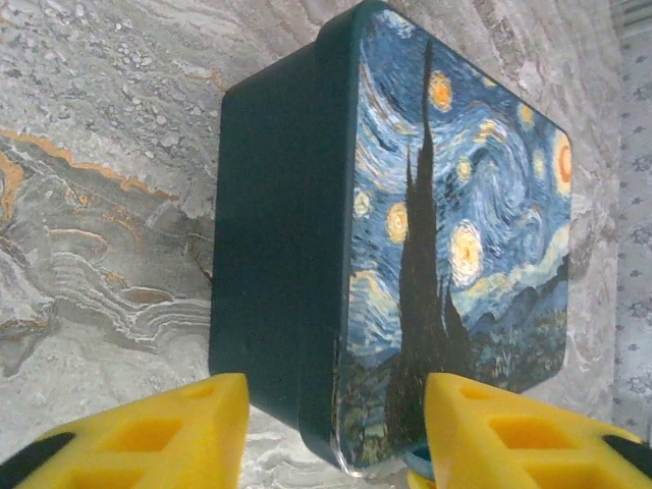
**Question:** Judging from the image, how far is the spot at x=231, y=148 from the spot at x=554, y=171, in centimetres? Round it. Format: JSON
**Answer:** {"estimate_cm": 15}

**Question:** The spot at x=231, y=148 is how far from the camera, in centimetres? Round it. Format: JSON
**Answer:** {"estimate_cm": 15}

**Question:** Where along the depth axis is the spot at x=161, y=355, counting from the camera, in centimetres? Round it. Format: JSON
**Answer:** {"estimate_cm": 14}

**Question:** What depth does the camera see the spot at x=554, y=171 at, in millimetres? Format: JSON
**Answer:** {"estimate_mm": 196}

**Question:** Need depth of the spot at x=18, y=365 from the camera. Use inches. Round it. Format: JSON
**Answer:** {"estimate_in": 5}

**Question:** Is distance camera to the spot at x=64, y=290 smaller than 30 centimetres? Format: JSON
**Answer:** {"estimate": true}

